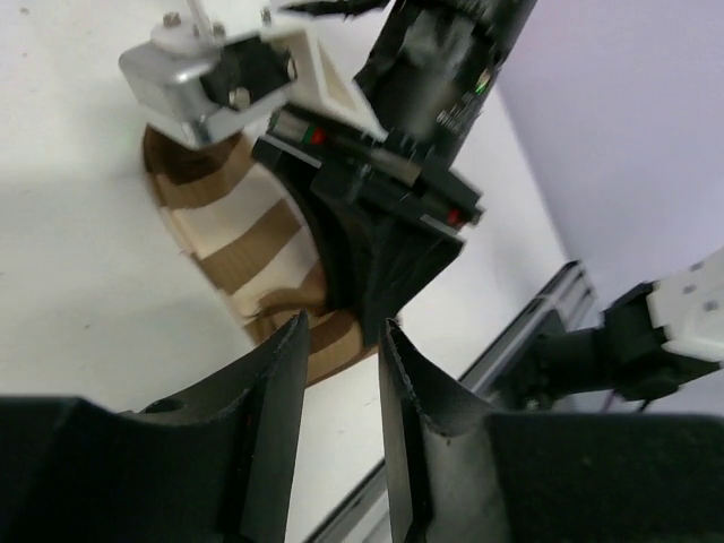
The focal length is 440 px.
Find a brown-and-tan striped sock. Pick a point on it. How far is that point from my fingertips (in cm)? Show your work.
Where the fingertips would meet: pixel (342, 327), depth ≈ 14.9 cm
Brown-and-tan striped sock: pixel (232, 217), depth ≈ 24.1 cm
Ahead = object depth - fingertip depth = 24.1 - 14.9 = 9.2 cm
Right of the fingertips ≈ -6.4 cm
Down from the fingertips ≈ -4.9 cm
Total distance = sqrt(ahead^2 + right^2 + down^2) = sqrt(9.2^2 + (-6.4)^2 + (-4.9)^2) = 12.2 cm
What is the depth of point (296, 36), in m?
0.132
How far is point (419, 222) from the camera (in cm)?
19.3
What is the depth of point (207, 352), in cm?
21.4
